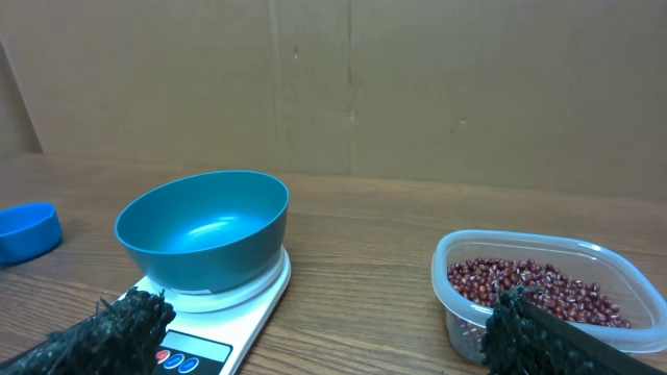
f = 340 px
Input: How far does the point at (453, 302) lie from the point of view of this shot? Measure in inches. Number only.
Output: 9.9
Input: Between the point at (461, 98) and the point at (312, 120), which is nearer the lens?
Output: point at (461, 98)
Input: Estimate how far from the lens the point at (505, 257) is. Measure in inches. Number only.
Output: 12.8
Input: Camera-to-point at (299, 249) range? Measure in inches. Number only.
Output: 17.3
